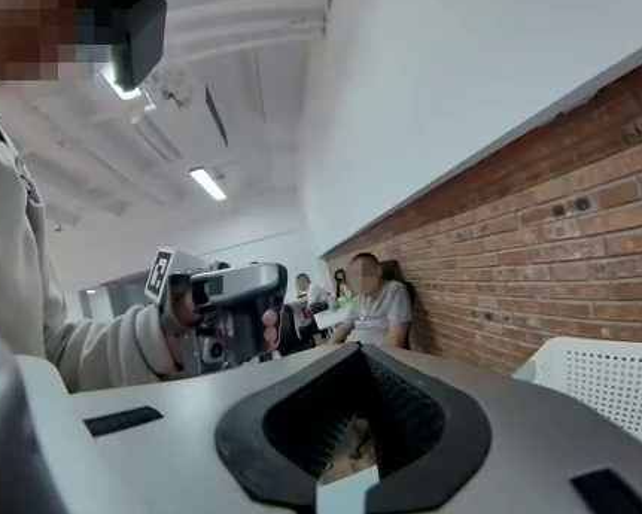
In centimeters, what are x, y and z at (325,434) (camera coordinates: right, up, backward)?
(-0.1, -7.3, -8.2)

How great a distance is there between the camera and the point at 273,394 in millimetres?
69

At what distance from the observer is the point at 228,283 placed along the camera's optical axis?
8.90 inches

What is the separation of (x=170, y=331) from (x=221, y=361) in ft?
0.257

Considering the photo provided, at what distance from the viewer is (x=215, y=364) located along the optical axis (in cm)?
23.5

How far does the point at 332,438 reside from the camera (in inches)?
3.36

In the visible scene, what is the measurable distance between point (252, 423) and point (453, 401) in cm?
5.8

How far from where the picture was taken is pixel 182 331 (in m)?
0.247

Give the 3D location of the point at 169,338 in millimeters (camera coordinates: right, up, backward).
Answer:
(-192, -105, -260)

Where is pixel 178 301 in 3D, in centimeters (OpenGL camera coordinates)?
(-16.0, -5.2, -23.8)

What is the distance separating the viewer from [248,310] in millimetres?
237

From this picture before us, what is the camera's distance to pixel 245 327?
0.239 metres

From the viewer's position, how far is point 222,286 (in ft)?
0.744

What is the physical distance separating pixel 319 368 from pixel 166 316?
245 millimetres

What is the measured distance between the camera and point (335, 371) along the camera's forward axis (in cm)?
9.1
